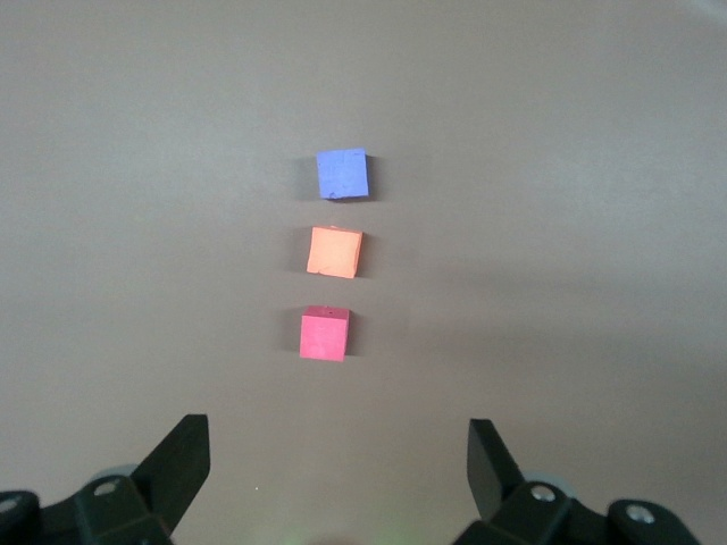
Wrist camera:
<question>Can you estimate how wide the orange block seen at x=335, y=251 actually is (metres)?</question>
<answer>0.063 metres</answer>
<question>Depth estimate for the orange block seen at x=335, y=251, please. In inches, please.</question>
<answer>22.6 inches</answer>
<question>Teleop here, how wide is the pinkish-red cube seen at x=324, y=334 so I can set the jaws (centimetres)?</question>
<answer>6.4 centimetres</answer>
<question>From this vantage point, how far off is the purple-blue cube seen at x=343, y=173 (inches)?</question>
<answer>22.0 inches</answer>
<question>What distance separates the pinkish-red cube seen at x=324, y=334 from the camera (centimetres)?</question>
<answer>59.3 centimetres</answer>
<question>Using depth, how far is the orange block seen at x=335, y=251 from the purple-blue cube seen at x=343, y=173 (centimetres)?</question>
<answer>10.0 centimetres</answer>
